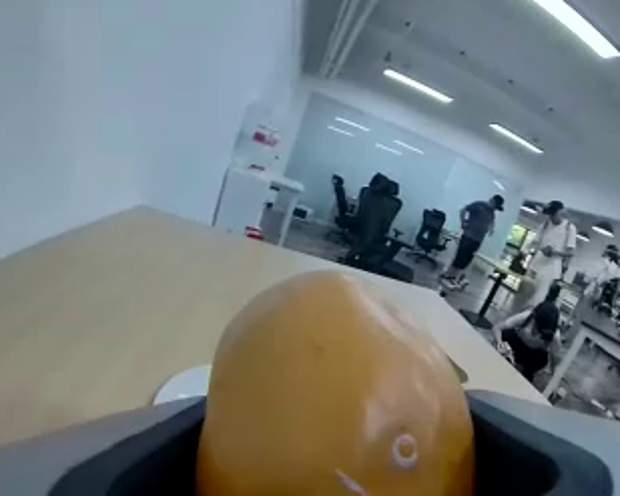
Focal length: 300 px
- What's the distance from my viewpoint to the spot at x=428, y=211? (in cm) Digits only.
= 467
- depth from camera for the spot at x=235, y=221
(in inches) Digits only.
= 76
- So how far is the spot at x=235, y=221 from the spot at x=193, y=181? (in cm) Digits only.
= 67
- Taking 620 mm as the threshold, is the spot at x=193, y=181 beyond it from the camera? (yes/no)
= yes
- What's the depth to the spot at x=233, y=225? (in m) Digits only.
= 1.93
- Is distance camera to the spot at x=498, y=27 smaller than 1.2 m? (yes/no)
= no
